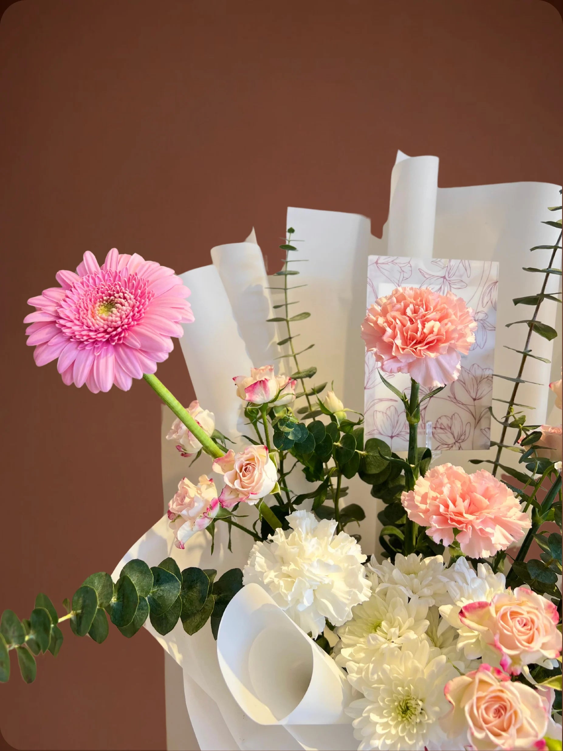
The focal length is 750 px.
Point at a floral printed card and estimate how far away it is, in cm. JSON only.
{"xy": [477, 368], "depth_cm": 53.8}
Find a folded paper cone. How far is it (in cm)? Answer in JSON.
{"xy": [277, 665], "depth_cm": 46.6}
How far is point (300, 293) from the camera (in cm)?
60.3
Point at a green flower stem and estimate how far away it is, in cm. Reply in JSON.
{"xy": [413, 460], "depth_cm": 48.3}
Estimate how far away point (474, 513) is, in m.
0.424
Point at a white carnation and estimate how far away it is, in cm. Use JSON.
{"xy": [310, 572], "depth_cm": 42.7}
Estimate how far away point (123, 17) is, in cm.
74.0
